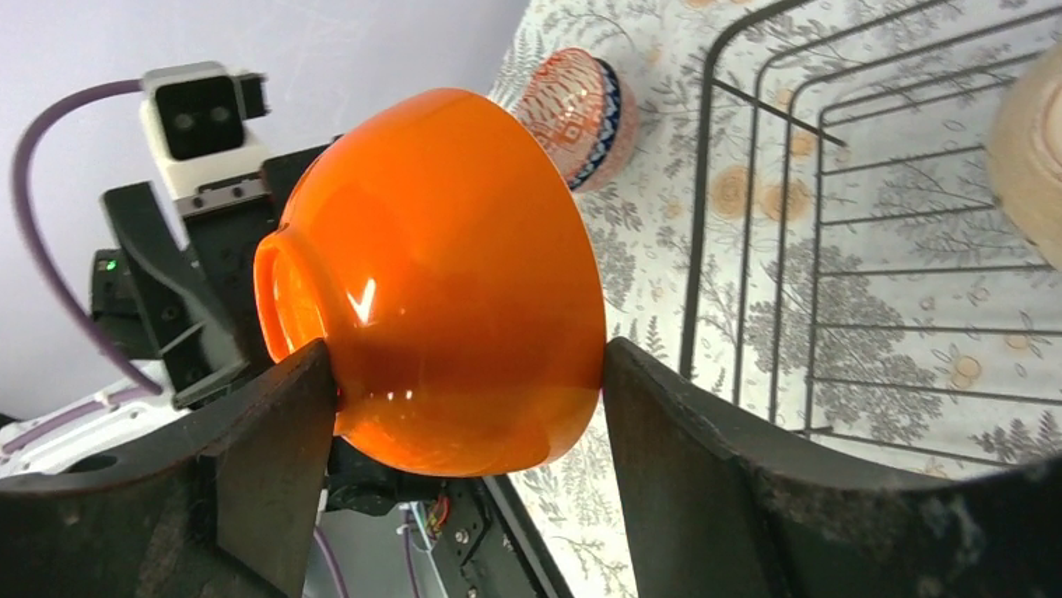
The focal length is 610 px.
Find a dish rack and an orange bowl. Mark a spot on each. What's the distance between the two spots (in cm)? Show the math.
Dish rack: pixel (875, 308), depth ~ 34.3 cm
Orange bowl: pixel (426, 265), depth ~ 13.3 cm
Offset across the image ~ 24.1 cm
Depth offset = 34.3 - 13.3 = 21.0 cm
Straight-line distance = sqrt(offset across the image**2 + depth offset**2) = sqrt(24.1**2 + 21.0**2) = 32.0 cm
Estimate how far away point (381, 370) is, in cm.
13.8
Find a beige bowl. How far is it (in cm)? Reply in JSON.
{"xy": [1026, 129], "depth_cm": 22.9}
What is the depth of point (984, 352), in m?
0.299
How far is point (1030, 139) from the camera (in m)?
0.228
